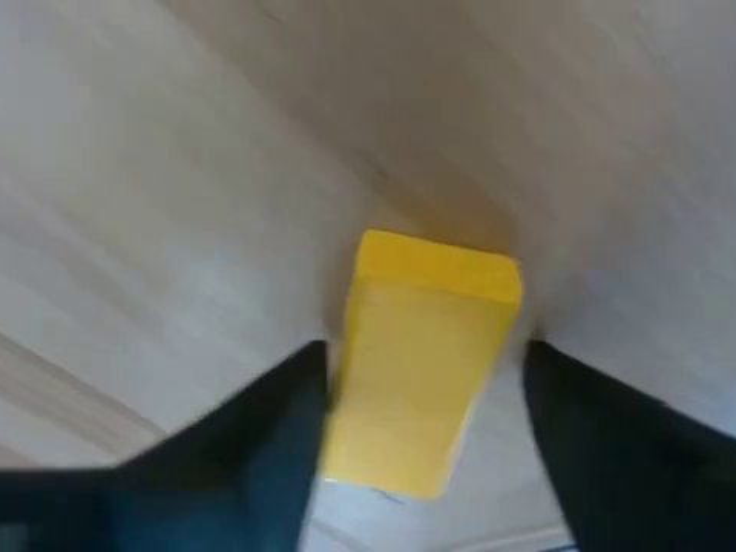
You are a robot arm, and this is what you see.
The depth at the spot at (413,249) is 8.5 centimetres.
By my estimate, the spot at (414,198) is 8.9 centimetres from the camera.
From where the picture was taken, the yellow block at (420,361) is about 8.9 centimetres away.
Depth comparison of the spot at (54,253) and the spot at (572,520): the farther is the spot at (54,253).
From the lens, the spot at (537,183) is about 8.4 centimetres away.
The spot at (362,239) sits 9.5 centimetres from the camera.
